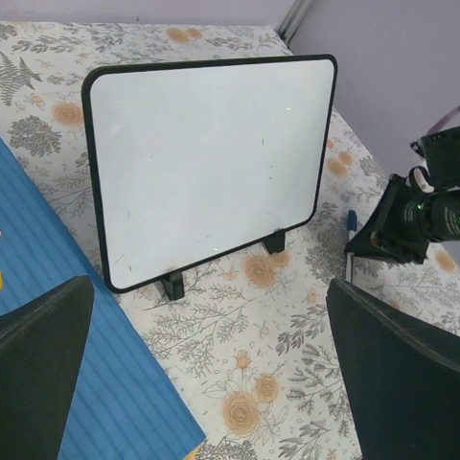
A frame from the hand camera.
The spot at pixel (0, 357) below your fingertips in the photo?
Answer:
Yes
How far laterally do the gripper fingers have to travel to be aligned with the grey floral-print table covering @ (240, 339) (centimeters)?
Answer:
Right 2.7 centimeters
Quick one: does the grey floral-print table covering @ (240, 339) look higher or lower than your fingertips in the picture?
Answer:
Lower
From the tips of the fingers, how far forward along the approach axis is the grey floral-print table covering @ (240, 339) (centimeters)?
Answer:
12.3 centimeters
